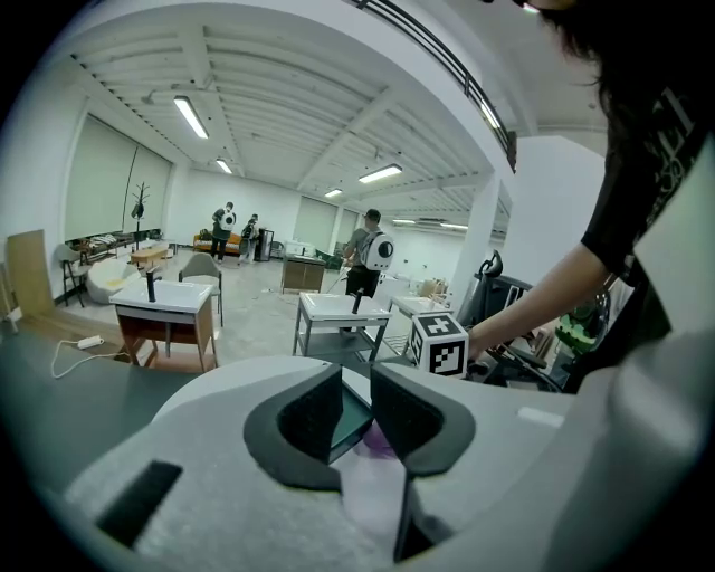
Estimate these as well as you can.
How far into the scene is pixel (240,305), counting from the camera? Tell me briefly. Approximately 225 cm.
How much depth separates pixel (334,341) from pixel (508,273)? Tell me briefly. Around 69 cm deeper.
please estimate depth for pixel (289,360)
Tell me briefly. About 40 cm.
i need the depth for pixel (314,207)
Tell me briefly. The depth is 465 cm.
